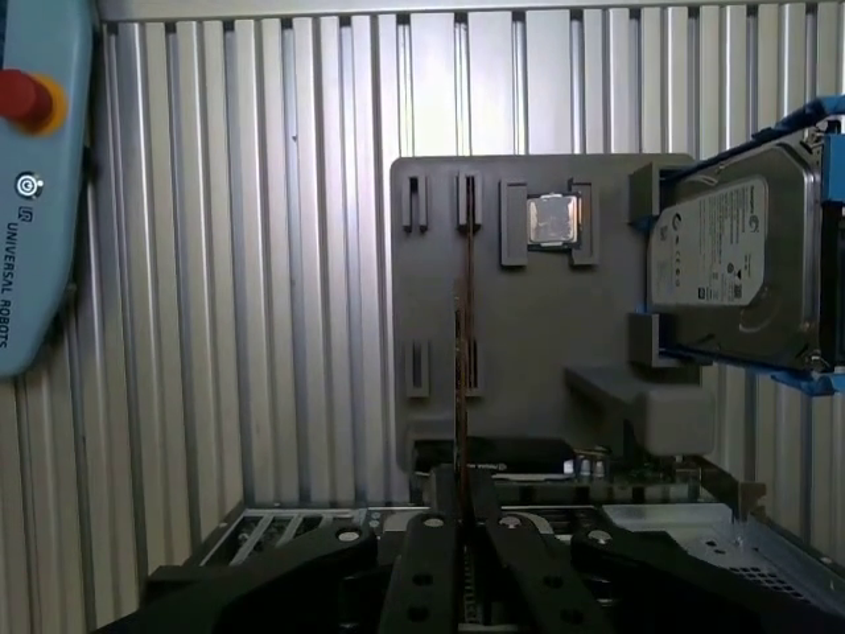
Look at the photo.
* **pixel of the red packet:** not in this picture
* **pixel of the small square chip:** column 552, row 222
